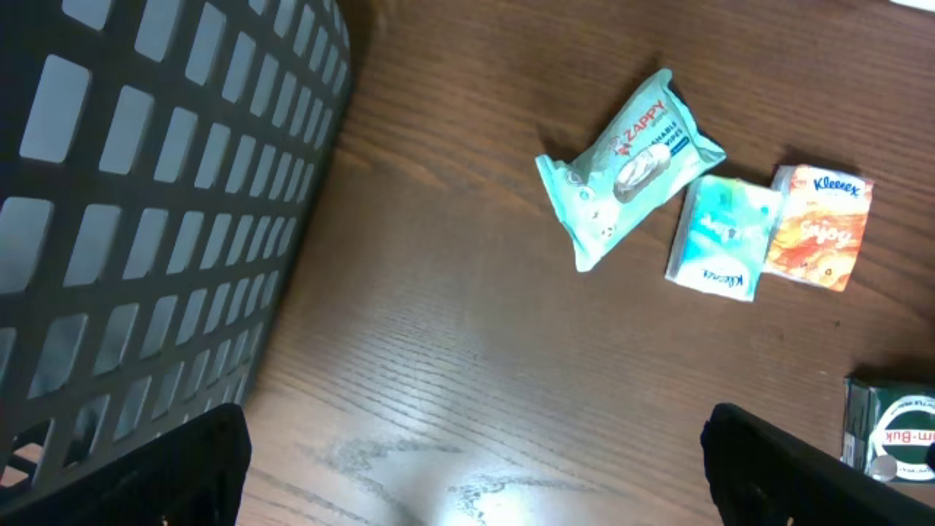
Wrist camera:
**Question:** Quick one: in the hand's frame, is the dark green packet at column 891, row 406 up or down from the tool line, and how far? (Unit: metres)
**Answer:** 0.144 m down.

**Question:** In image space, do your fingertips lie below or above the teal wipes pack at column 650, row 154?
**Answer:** Below.

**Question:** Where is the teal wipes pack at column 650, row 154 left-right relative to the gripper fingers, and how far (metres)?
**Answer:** 0.112 m right.

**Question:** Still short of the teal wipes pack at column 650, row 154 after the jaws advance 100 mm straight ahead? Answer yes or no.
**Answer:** Yes.

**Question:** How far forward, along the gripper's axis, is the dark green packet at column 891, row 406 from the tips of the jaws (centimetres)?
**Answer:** 16.2 cm.

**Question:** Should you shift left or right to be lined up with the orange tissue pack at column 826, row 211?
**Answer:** Right.

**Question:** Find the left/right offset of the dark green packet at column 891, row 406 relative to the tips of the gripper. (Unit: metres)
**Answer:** 0.272 m right.

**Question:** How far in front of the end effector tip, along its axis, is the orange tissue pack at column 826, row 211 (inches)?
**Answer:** 8.3 in.

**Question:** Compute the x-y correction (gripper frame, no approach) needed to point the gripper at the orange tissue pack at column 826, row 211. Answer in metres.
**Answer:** 0.224 m right / 0.028 m down.

